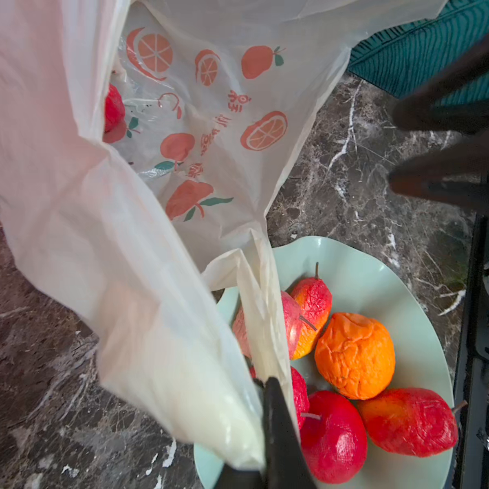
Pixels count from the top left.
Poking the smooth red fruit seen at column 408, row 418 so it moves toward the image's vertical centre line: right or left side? right
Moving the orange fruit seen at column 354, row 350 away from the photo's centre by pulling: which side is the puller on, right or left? right
